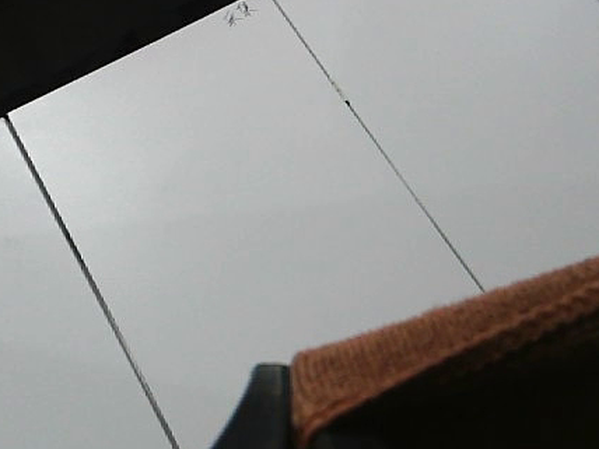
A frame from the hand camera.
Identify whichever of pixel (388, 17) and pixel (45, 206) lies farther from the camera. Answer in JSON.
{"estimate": "pixel (388, 17)"}

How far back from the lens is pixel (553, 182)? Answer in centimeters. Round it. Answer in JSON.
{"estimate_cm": 82}

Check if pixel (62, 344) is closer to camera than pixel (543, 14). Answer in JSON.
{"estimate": true}

